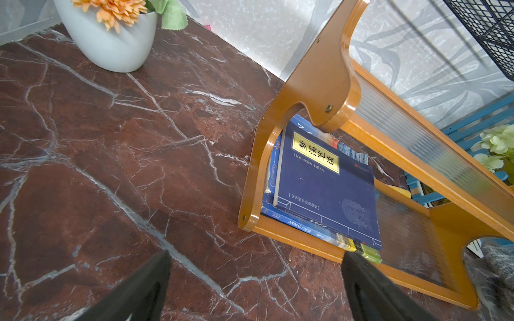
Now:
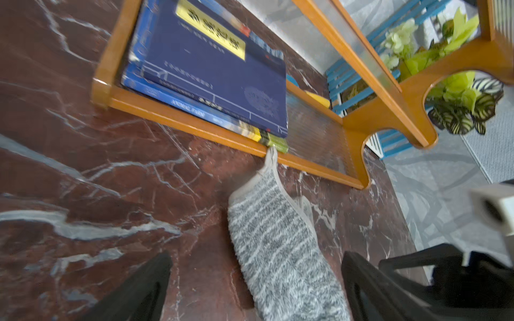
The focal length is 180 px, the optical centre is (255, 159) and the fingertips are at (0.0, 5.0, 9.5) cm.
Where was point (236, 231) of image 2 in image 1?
out of view
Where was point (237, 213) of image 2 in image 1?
out of view
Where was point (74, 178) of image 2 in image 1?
[218, 294]
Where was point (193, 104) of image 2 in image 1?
[304, 223]
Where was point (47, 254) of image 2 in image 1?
out of view
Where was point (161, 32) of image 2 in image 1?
[285, 166]
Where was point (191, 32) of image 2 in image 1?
[301, 160]
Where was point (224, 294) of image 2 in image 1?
out of view
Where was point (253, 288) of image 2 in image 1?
out of view
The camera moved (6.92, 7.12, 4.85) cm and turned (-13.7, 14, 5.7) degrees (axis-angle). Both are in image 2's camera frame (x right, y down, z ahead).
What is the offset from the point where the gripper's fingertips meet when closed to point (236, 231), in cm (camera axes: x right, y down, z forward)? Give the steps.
Same point in image 1: out of view, so can't triangulate
Depth by eye ~ 18.4 cm
Right of the camera ~ -2.0 cm
Down from the camera ~ 6.9 cm
From the fingertips = (right, down, depth) - fingertips = (-2.0, 6.9, 18.4) - (0.0, 5.0, 9.5) = (-2.0, 1.9, 8.9) cm
If I closed now, would that point be between the fingertips? no
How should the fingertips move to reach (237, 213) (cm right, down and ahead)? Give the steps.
Same point in image 1: out of view, so can't triangulate
Depth by eye ~ 19.0 cm
Right of the camera ~ -2.0 cm
Down from the camera ~ 5.3 cm
From the fingertips = (right, down, depth) - fingertips = (-2.0, 5.3, 19.0) - (0.0, 5.0, 9.5) = (-2.0, 0.3, 9.5) cm
If I closed now, would that point be between the fingertips? no
